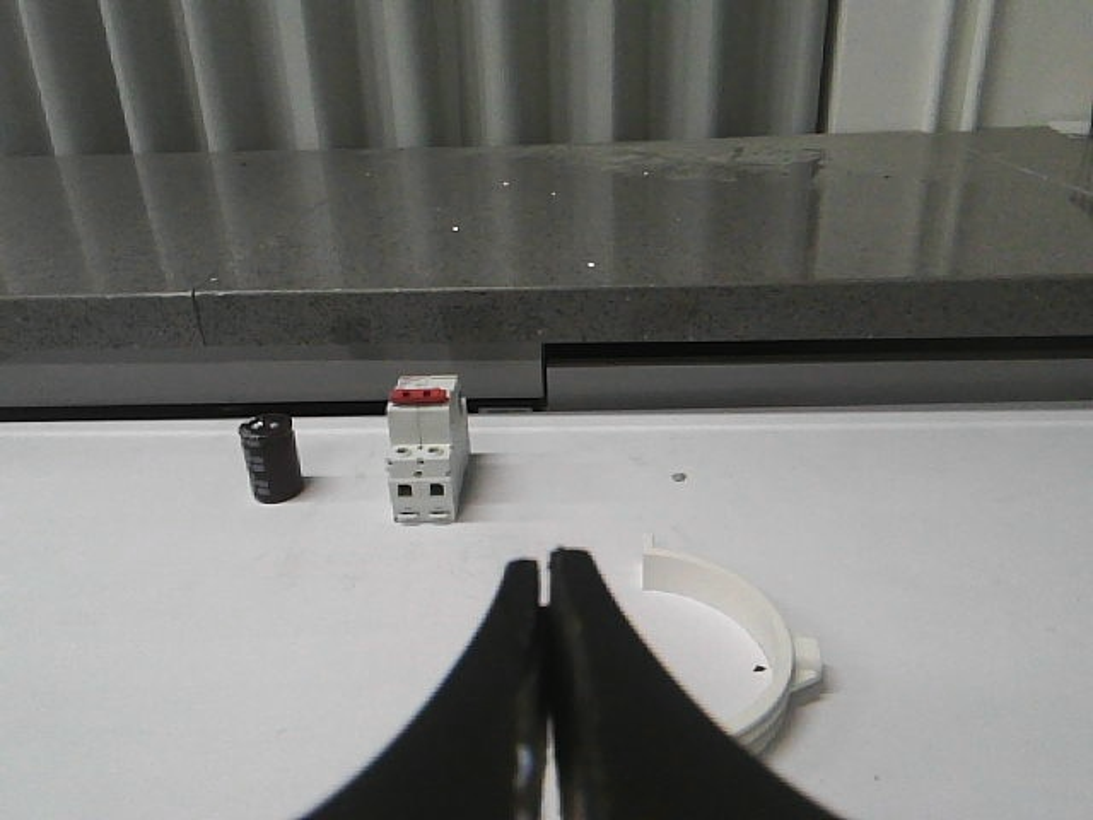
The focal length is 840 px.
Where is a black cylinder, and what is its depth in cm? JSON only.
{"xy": [267, 436], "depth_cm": 48.7}
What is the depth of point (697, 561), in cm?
40.4
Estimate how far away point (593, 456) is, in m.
0.538
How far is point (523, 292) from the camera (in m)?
0.552
